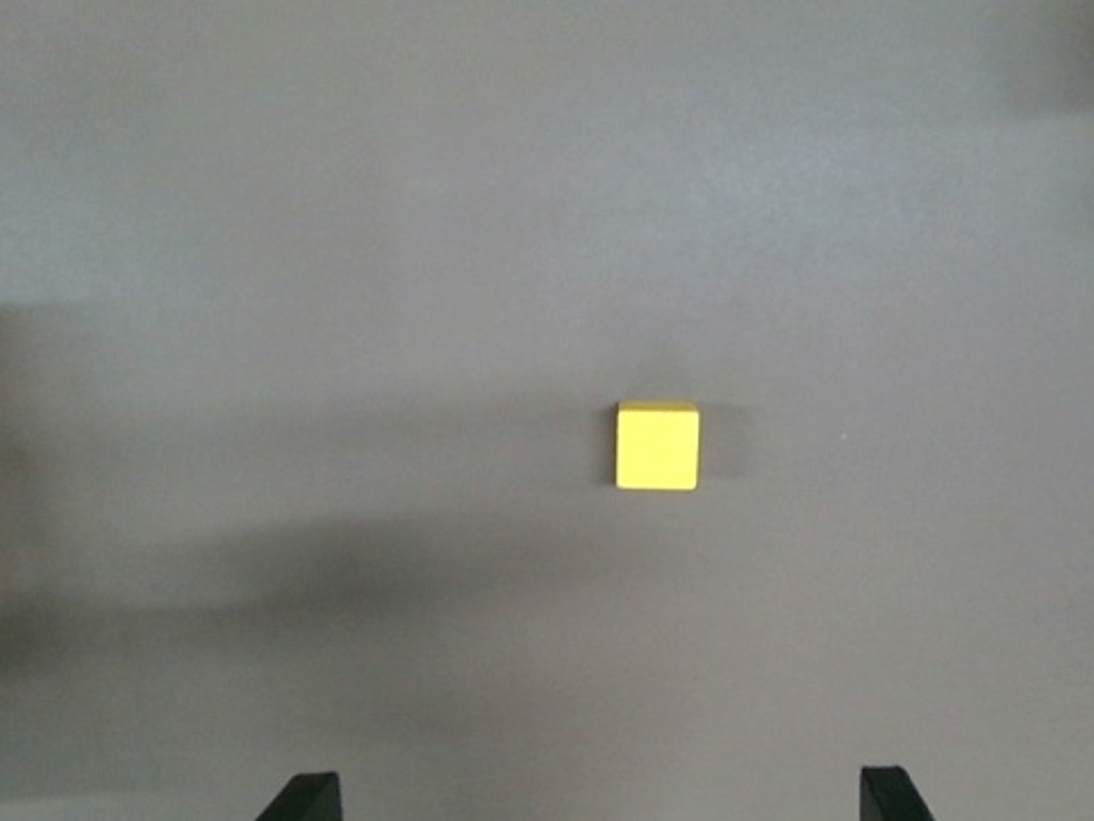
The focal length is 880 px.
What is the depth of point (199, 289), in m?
0.561
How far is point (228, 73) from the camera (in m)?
0.535
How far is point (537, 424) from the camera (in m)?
0.585
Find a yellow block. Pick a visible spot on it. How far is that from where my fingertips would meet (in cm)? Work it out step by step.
Where the fingertips would meet: at (602, 785), depth ≈ 16.4 cm
Yellow block: at (658, 433), depth ≈ 54.2 cm
Ahead = object depth - fingertip depth = 54.2 - 16.4 = 37.8 cm
Right of the fingertips ≈ 0.9 cm
Down from the fingertips ≈ -7.9 cm
Distance = √(ahead² + right² + down²) = √(37.8² + 0.9² + (-7.9)²) = 38.6 cm
